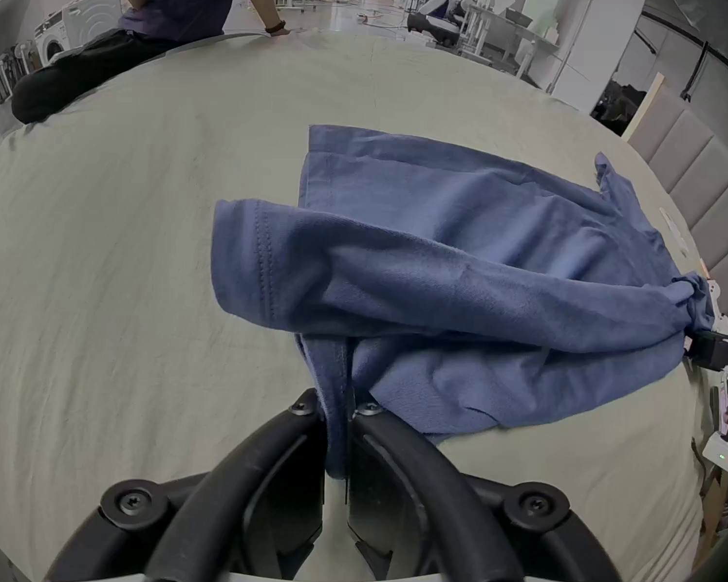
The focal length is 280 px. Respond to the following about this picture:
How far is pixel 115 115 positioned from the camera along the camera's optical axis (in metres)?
0.244

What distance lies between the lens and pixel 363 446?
0.080 m

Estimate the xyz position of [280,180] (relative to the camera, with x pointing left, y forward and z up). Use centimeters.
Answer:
(7.0, 21.5, 9.3)

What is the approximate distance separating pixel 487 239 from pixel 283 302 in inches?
6.30

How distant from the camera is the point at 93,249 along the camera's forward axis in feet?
0.514

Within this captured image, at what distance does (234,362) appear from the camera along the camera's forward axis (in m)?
0.150

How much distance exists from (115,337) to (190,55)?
2.075 feet

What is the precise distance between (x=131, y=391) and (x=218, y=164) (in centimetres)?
20.6

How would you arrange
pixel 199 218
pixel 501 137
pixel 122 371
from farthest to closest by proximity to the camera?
pixel 501 137
pixel 199 218
pixel 122 371

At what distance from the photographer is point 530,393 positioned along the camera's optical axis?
15.1cm

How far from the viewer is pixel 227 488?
0.165 feet

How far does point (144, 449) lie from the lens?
0.372 ft

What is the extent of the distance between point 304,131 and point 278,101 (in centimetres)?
8.6

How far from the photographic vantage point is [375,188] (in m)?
0.205

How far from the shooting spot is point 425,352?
5.90 inches

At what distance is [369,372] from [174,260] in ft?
0.518

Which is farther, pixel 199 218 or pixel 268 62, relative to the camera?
pixel 268 62

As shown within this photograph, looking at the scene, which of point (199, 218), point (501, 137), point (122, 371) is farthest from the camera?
point (501, 137)

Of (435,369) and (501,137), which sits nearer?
(435,369)

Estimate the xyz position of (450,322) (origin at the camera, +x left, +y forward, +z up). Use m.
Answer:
(-0.045, 0.140, -0.017)

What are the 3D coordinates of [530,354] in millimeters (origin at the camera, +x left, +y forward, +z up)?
(-109, 160, -43)

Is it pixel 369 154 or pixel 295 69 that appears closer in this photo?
pixel 369 154

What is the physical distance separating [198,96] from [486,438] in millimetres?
489
